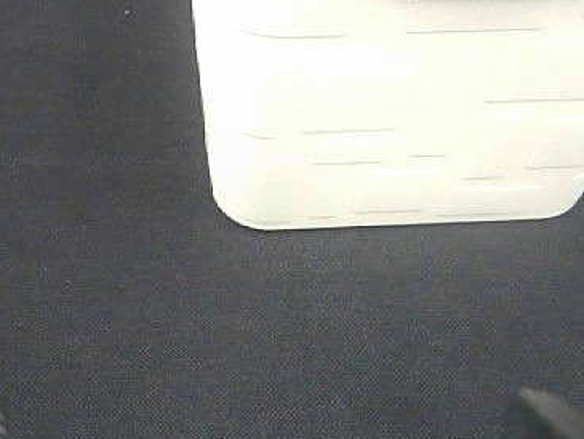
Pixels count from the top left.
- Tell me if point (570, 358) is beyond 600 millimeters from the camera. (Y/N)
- N
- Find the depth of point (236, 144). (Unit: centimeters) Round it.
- 38 centimeters
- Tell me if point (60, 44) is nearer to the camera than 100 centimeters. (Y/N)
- Y
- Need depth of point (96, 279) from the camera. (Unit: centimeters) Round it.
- 40 centimeters
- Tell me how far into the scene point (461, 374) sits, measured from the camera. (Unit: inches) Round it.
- 15 inches
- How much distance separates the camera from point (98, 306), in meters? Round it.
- 0.39 meters
